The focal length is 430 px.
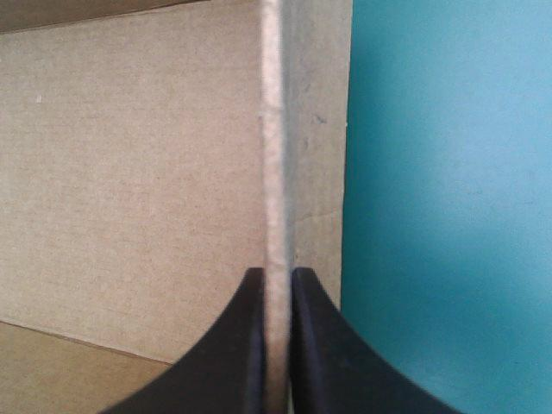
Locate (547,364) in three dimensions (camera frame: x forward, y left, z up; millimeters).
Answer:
(171, -108, -71)

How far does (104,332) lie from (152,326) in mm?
36

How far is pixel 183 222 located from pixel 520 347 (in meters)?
0.157

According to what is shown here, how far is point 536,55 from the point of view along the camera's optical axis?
17.8cm

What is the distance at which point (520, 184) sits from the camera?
0.585 ft

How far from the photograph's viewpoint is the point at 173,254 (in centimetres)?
21.5

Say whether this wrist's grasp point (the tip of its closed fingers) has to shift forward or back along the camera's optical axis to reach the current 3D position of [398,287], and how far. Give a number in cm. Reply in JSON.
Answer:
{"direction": "forward", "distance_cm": 7.4}

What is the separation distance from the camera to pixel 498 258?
0.181m

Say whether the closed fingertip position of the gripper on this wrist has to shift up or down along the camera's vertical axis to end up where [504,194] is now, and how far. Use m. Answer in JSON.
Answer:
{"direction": "up", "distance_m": 0.029}

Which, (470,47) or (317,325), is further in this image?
(470,47)

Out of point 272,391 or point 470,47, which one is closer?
point 272,391

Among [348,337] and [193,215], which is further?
[193,215]

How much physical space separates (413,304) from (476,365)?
0.111 ft

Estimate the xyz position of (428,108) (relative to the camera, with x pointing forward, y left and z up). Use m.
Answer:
(0.196, -0.070, 0.036)

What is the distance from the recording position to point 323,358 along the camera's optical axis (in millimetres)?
76

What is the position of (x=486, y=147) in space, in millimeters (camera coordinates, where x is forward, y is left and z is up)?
(185, -91, 17)

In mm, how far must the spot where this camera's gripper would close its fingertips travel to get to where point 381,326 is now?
96

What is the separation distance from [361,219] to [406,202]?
0.022 meters

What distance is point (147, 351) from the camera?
0.227 metres

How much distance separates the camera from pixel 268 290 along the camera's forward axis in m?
0.097

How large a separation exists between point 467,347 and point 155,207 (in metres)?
0.157

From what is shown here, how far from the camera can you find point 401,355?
19.4cm

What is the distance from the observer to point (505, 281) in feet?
0.587

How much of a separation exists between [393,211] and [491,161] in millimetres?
46

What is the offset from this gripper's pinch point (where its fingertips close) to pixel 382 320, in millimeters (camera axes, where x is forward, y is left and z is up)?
(76, -48, -30)
